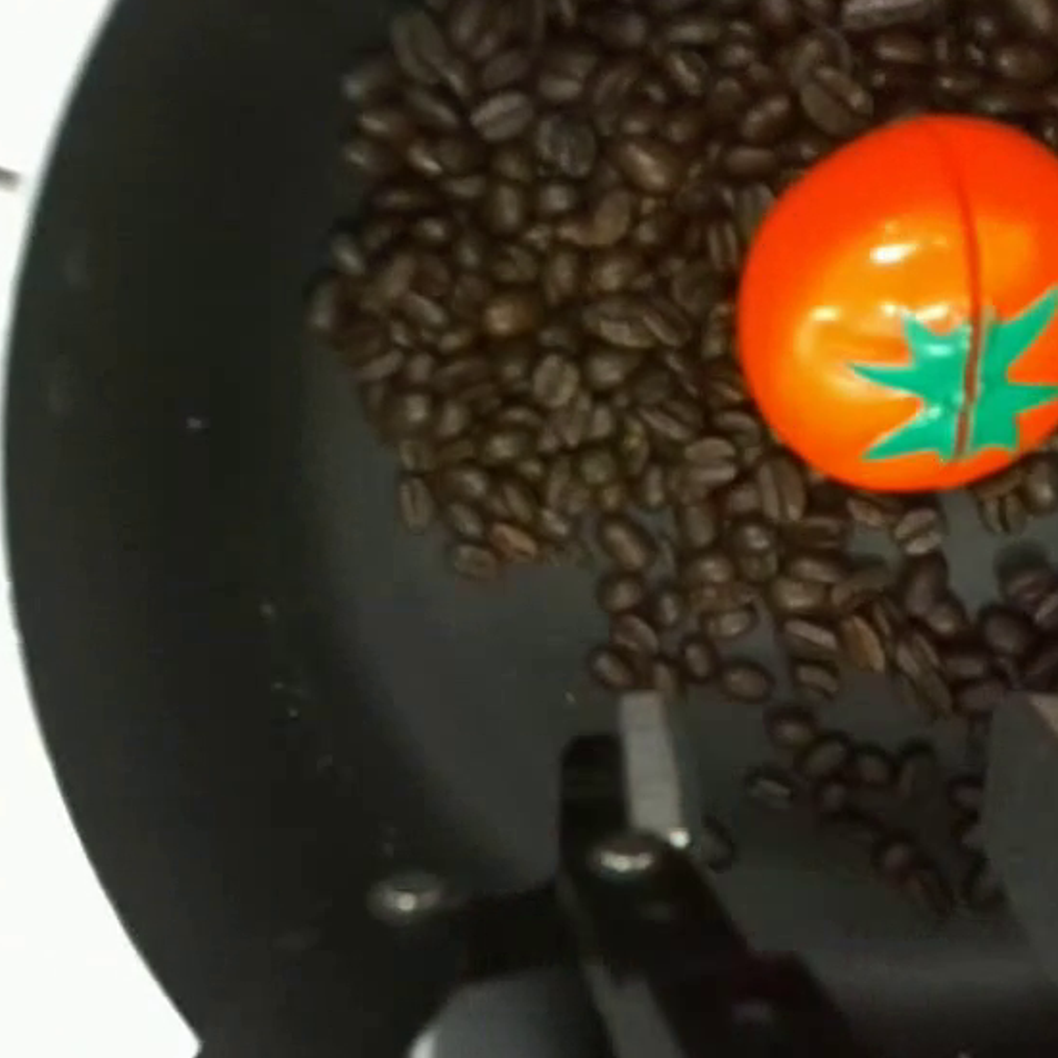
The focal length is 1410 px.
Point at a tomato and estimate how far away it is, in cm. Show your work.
Pixel: (932, 260)
Edge pixels: (839, 149), (1012, 459)
Size in pixels = √((1012 − 839)² + (459 − 149)²) = 355 px
Actual size ≈ 5.6 cm
Depth = focal length × actual size / size in pixels = 1410 × 5.6 / 355 = 22.2 cm
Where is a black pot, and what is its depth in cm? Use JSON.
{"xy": [310, 717], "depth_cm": 26.7}
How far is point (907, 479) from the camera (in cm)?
23.1
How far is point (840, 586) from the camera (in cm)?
26.4
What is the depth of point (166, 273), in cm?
21.2
